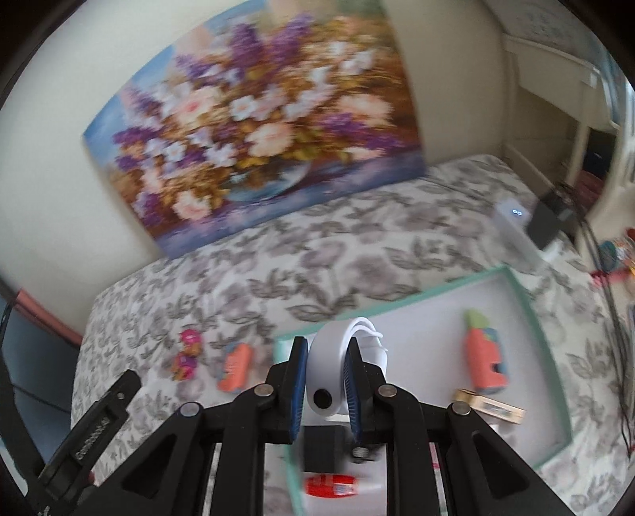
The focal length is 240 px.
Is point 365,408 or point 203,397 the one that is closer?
point 365,408

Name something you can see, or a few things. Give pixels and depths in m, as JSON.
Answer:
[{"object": "teal-rimmed tray", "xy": [528, 313], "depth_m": 0.202}, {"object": "orange toy", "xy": [485, 357], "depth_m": 0.189}]

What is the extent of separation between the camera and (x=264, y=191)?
0.410 meters

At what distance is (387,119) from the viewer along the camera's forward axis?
319mm

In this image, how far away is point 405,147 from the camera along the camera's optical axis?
353 mm

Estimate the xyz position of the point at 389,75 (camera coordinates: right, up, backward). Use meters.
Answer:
(0.103, 0.310, -0.263)

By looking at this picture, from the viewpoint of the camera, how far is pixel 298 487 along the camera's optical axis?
0.605 feet

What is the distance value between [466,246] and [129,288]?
782 millimetres

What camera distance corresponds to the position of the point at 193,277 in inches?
17.38

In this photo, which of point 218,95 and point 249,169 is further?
point 249,169

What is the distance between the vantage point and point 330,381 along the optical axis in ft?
0.355

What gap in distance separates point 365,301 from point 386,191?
217mm

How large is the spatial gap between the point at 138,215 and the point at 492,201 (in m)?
0.696

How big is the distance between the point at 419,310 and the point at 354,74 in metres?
0.348

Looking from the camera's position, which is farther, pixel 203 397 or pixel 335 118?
pixel 335 118

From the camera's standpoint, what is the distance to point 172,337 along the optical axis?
1.231 ft

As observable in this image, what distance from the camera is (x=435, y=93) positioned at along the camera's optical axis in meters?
0.328

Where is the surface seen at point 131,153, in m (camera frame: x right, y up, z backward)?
(-0.364, 0.241, -0.311)
